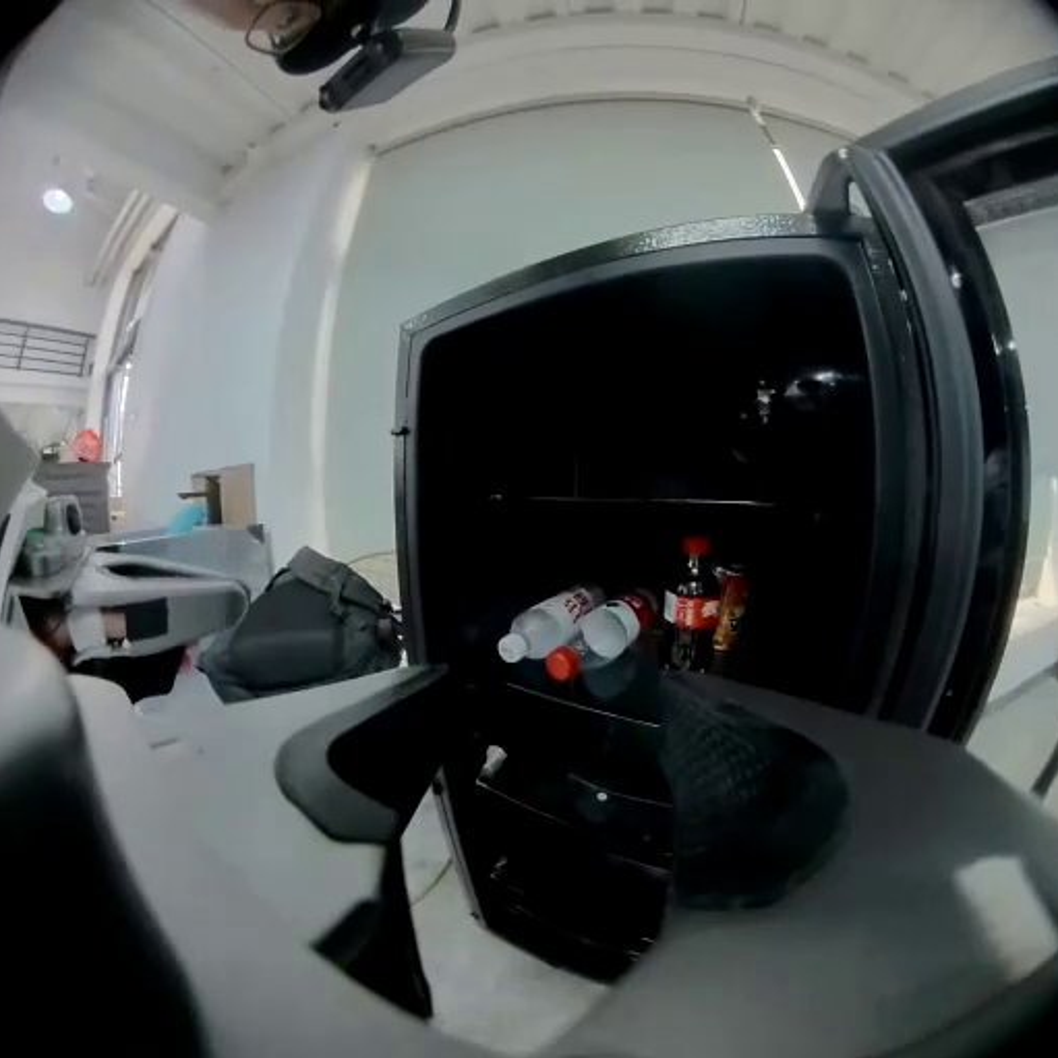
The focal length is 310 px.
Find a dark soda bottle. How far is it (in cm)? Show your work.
Pixel: (692, 605)
Opposite edges: (664, 599), (718, 606)
Apparent size = sqrt((718 - 664)^2 + (606 - 599)^2) = 54 px
True size: about 6.0 cm
Distance from the camera = focal length * true size / apparent size = 310 * 6.0 / 54 = 34.4 cm
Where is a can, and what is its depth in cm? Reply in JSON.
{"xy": [733, 580], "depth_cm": 37.0}
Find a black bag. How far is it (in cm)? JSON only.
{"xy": [319, 628], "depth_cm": 49.3}
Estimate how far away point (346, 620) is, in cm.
53.1
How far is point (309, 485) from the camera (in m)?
0.960
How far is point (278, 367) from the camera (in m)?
0.778
